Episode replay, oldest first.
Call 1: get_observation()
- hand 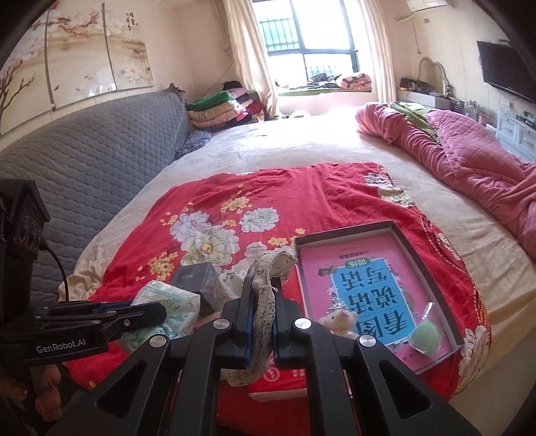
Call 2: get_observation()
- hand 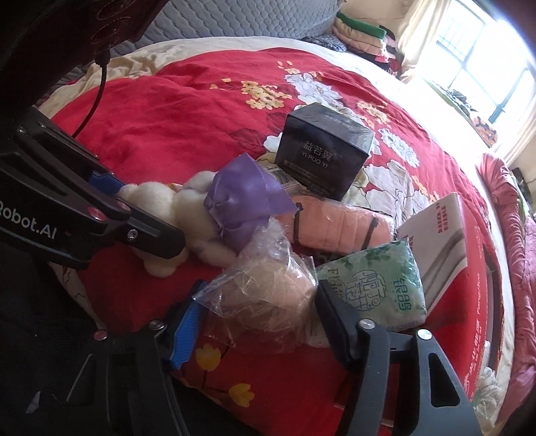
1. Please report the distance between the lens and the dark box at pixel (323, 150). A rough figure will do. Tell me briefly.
Close to 16 centimetres.
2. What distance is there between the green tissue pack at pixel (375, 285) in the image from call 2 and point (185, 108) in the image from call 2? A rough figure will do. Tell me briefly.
Just about 26 centimetres.
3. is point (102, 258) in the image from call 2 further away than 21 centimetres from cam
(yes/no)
No
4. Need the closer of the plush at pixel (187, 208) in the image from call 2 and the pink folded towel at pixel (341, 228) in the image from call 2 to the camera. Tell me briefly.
The plush is closest.
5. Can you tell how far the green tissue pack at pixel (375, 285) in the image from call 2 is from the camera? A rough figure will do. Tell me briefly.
Approximately 10 centimetres.
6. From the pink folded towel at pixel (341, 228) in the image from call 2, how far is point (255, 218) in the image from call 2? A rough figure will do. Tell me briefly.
7 centimetres
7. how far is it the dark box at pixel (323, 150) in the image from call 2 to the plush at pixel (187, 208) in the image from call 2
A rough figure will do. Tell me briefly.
They're about 12 centimetres apart.
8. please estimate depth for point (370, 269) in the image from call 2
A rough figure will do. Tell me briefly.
Depth: 11 centimetres.
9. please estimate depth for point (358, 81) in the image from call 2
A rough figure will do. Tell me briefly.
I'd estimate 44 centimetres.
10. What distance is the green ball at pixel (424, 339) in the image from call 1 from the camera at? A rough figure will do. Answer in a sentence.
The camera is 18 centimetres from the green ball at pixel (424, 339) in the image from call 1.
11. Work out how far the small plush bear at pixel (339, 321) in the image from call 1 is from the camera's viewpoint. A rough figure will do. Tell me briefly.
About 25 centimetres.
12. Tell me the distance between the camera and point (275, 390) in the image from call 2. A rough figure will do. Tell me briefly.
It's 10 centimetres away.
